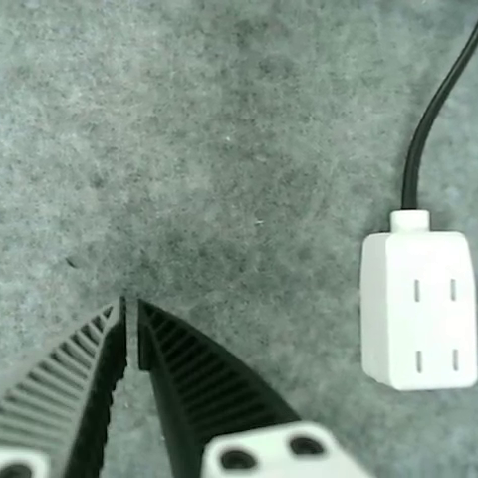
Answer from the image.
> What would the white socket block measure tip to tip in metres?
0.056 m
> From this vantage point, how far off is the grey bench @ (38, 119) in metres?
0.144 m
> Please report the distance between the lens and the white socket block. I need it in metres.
0.139 m
